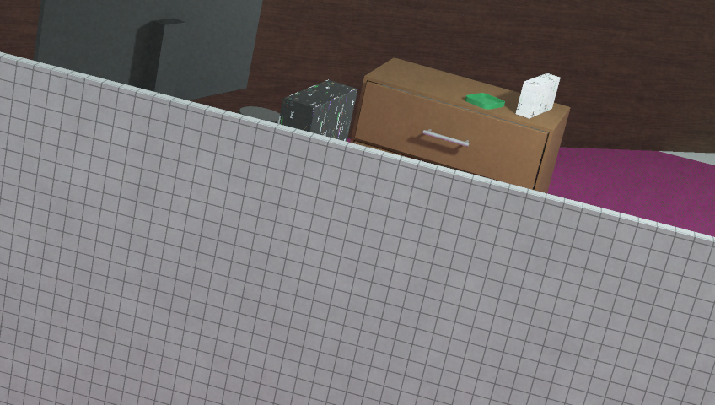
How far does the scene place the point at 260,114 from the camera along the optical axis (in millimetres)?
2299

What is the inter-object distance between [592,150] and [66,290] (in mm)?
4897

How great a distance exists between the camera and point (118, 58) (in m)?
2.089

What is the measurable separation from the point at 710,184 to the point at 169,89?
461.8 centimetres

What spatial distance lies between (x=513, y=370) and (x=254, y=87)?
3.883 meters

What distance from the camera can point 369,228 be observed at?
1.728m

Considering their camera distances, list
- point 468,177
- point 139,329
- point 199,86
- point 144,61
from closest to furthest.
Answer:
1. point 468,177
2. point 139,329
3. point 144,61
4. point 199,86

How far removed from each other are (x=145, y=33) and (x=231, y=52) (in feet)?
0.842

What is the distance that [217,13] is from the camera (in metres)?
2.275

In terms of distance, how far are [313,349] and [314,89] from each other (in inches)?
22.25

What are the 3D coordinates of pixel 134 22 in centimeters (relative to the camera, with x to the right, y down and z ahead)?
(-35.3, -28.5, 209.1)

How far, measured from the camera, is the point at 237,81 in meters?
2.402

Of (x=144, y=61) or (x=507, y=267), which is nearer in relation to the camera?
(x=507, y=267)

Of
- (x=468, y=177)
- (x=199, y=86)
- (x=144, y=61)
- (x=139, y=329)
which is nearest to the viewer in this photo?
(x=468, y=177)

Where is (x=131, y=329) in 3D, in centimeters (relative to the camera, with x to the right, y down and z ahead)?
(-31.4, 17.7, 184.1)

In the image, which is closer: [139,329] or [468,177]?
[468,177]

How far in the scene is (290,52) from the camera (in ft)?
18.141

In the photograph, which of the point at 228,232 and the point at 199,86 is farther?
the point at 199,86

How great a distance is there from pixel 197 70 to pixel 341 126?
271mm

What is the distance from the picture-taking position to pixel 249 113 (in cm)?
229.0

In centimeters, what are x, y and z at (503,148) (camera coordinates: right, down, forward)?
(37.9, -14.1, 342.6)

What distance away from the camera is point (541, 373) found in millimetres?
1745

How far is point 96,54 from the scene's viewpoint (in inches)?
80.31
